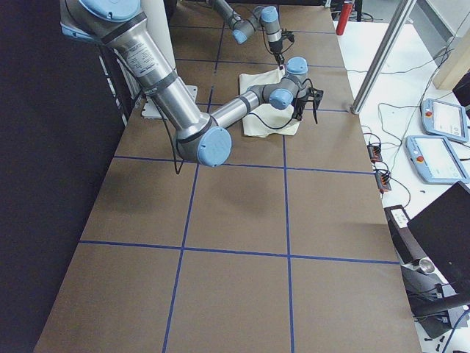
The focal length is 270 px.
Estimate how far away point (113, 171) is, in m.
1.217
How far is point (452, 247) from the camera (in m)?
0.847
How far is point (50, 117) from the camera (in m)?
0.888
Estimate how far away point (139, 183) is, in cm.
118.5
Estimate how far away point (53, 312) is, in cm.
89.6
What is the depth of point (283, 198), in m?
1.141
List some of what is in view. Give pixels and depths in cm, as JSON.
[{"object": "black monitor on desk", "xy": [441, 229], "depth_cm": 86.8}, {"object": "aluminium frame post", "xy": [396, 23], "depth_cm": 104.8}, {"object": "orange black connector block", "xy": [374, 151], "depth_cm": 137.5}, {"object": "red fire extinguisher", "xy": [345, 12], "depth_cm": 196.4}]
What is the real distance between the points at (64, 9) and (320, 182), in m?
1.039
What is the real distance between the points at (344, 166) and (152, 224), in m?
0.873
